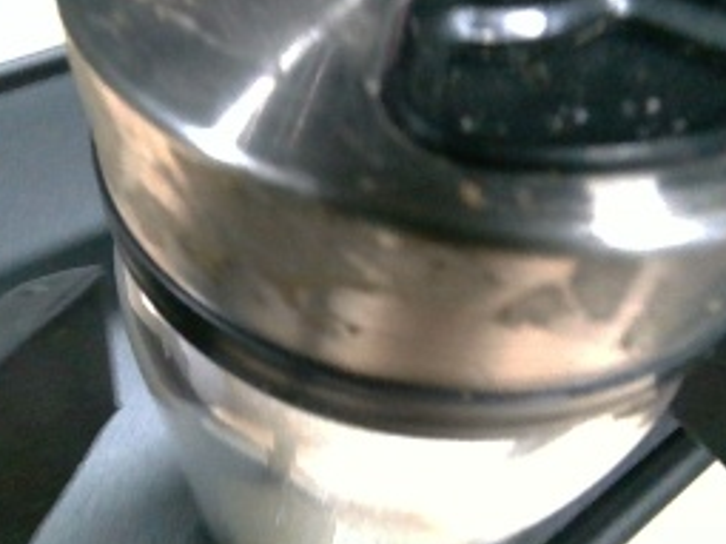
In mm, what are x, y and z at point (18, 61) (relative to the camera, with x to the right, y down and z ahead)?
(-134, -82, 232)

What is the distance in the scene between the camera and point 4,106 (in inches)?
8.50

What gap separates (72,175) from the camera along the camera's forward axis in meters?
0.201

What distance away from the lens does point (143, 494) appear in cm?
14.6

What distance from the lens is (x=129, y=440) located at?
0.157 metres

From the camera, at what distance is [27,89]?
0.223 m

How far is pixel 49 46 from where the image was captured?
239 mm

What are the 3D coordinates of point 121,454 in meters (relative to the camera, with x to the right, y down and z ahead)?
(-0.061, 0.046, 0.154)

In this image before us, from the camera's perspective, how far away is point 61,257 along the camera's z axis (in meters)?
0.183

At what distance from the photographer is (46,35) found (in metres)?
0.243

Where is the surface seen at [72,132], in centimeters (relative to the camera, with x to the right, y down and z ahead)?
(-10.3, -4.9, 21.2)

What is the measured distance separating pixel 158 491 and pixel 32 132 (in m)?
0.137

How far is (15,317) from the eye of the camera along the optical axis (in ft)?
0.244
